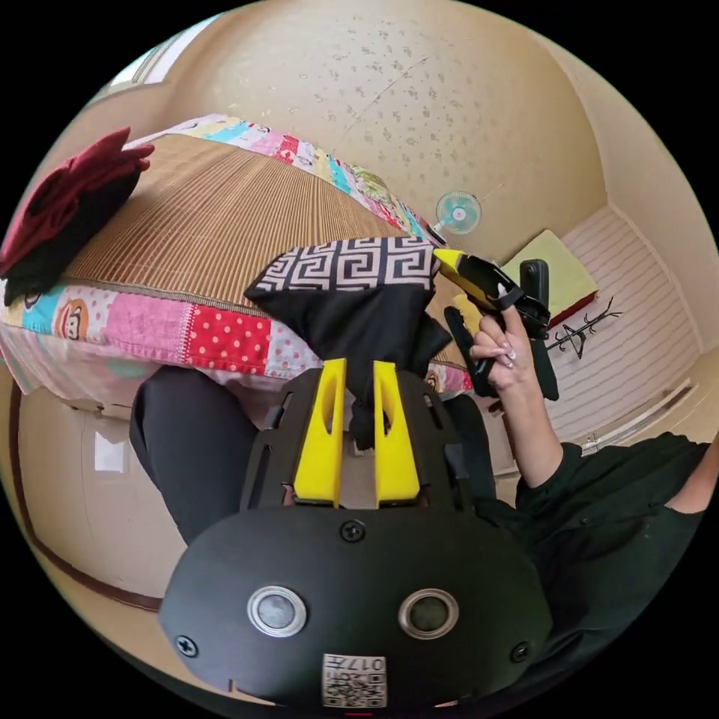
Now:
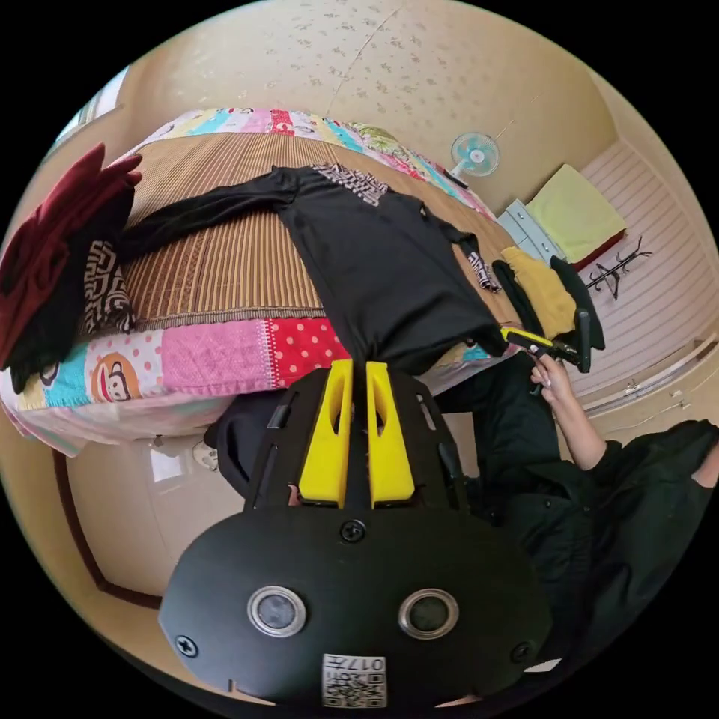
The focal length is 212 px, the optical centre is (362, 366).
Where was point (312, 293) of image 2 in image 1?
[239, 293]
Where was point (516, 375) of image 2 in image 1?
[453, 416]
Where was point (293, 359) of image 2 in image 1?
[204, 341]
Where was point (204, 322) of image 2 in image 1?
[147, 295]
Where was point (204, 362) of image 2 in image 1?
[136, 325]
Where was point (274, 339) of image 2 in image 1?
[193, 321]
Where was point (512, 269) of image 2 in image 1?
[462, 315]
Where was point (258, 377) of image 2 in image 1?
[172, 349]
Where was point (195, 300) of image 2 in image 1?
[147, 277]
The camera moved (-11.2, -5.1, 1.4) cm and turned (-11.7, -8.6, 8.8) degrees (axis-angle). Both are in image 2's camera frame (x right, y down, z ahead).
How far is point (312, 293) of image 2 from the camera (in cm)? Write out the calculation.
Match in image 1: (239, 293)
Lens distortion: too large to triangulate
Depth by eye: about 31.1 cm
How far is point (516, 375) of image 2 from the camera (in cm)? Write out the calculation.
Match in image 1: (453, 416)
Lens distortion: too large to triangulate
Depth by eye: about 62.2 cm
